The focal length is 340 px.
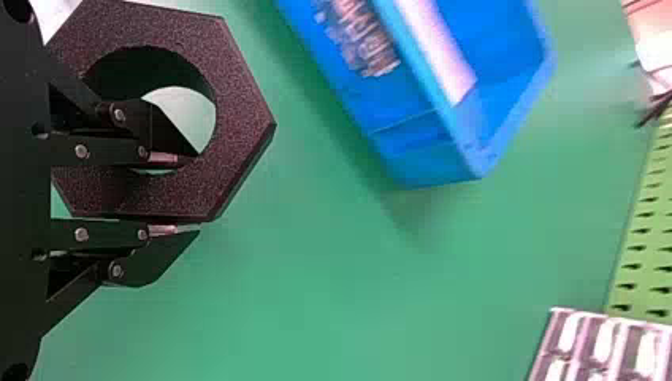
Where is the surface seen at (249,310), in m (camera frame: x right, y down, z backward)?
(-0.074, 0.098, -0.286)

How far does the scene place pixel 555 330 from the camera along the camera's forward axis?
50.0cm

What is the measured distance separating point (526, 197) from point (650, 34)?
217.4 cm

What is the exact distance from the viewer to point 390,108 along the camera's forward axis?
1.054ft

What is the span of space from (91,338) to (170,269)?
6.4cm

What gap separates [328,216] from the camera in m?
0.337

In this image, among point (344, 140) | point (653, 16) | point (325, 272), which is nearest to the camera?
point (325, 272)

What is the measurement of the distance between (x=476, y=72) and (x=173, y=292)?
0.440 m

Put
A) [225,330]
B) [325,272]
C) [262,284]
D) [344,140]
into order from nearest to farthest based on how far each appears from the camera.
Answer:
[225,330], [262,284], [325,272], [344,140]

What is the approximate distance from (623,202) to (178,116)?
0.891m

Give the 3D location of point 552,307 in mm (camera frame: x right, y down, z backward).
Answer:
(343, 181, -541)

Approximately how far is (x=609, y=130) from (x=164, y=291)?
2.981 ft

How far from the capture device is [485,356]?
44.1cm

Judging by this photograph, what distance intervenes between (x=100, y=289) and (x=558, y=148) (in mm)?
694

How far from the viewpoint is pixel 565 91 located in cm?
65.0

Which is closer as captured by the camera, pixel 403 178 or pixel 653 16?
pixel 403 178

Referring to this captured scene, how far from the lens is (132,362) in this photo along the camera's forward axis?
0.779 ft

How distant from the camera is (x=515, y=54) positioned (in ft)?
1.365

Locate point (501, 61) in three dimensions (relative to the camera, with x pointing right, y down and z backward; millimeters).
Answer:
(208, -168, -431)

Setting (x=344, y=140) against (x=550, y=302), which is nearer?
(x=344, y=140)

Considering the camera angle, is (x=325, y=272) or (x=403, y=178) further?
(x=403, y=178)

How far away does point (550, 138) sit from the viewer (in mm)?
599

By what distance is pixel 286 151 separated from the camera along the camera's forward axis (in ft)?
1.050
